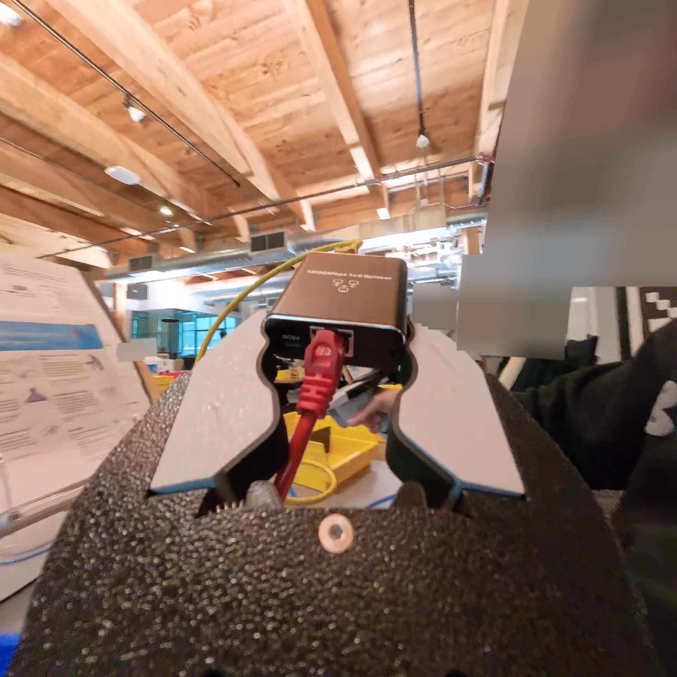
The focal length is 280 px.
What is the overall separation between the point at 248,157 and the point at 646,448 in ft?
12.371

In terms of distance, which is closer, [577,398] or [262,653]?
[262,653]

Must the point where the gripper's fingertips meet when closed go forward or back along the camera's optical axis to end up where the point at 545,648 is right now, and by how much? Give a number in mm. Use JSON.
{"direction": "back", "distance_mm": 105}

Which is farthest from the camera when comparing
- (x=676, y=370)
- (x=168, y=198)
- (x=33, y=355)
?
(x=168, y=198)

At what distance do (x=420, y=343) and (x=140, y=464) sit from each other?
0.088m

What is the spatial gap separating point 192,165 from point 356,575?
463.4cm

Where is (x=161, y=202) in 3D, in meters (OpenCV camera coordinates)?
(-2.765, -2.127, 4.432)

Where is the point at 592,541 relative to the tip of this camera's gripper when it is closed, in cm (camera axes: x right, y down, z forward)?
(4.7, 4.8, -9.1)

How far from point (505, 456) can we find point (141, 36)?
328.2cm

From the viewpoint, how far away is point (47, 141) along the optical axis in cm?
316.9

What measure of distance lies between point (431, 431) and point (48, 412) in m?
0.570

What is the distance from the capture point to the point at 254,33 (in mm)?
2144

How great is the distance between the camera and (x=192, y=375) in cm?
8.8

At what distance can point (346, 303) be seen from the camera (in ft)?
0.365

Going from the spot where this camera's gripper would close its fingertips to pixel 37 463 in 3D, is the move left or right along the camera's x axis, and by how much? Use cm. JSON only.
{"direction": "left", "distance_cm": 39.4}

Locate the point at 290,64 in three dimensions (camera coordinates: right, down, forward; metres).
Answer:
(-0.400, -2.291, 2.377)

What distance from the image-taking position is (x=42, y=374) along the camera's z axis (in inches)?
17.00

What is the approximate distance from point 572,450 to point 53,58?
160.37 inches

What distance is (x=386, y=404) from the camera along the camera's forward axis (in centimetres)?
47.0

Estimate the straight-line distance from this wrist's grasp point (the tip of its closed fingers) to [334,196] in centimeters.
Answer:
474.2

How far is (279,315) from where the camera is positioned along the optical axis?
107 millimetres

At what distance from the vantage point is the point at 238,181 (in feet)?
13.007

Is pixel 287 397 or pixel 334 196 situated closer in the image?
pixel 287 397

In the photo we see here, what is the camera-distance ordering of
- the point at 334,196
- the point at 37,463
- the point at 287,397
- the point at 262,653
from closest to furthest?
the point at 262,653, the point at 37,463, the point at 287,397, the point at 334,196

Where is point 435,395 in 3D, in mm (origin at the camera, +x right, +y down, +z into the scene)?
(28, 16, 81)

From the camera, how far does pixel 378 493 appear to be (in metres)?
0.566

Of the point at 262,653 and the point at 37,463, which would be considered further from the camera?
the point at 37,463
